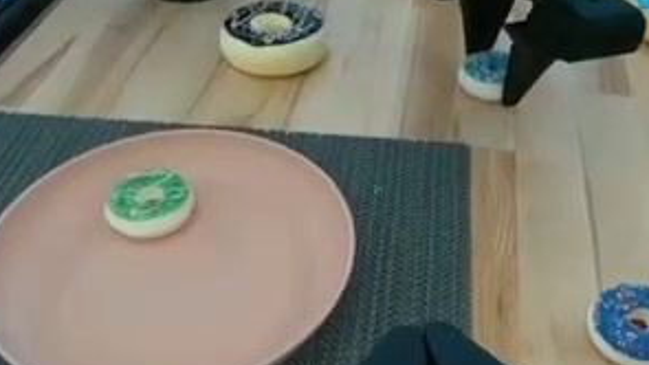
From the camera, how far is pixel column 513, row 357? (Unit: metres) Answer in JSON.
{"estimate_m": 0.349}
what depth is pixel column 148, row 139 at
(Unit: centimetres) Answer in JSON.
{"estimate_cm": 45.3}
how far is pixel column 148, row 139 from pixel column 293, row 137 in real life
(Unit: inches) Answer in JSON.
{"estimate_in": 3.8}
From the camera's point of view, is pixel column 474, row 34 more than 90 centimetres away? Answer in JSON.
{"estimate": false}
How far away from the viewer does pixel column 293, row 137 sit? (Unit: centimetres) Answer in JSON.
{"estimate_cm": 49.4}
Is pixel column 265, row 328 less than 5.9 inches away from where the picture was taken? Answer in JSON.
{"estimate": false}
